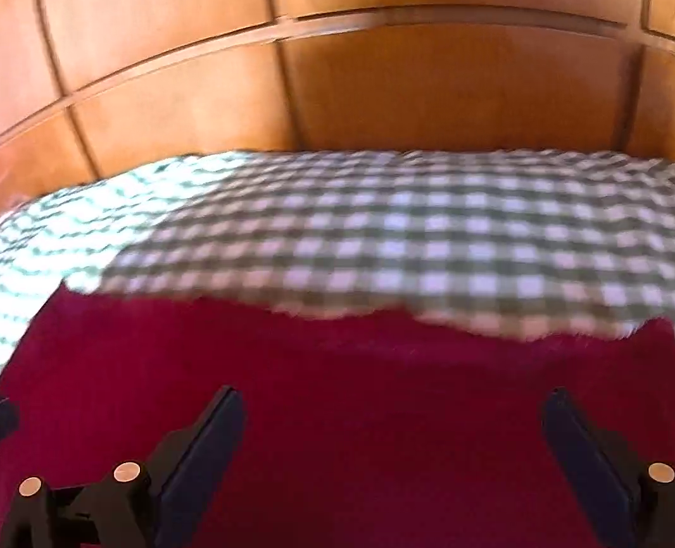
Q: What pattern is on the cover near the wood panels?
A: It has a green and white checked pattern.
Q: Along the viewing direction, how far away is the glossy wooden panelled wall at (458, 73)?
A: approx. 0.369 m
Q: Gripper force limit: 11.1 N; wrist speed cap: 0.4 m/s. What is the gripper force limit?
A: 11.1 N
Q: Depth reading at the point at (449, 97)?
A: approx. 0.390 m
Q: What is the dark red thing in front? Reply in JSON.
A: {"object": "piece of fabric"}
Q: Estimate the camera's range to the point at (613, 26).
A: approx. 0.277 m
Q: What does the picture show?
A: A robot gripper's two fingers are over a dark red cloth lying on a checked cover, with curved wooden panelling behind.
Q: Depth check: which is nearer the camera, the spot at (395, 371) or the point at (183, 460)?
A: the point at (183, 460)
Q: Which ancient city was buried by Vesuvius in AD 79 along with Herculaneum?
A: Pompeii
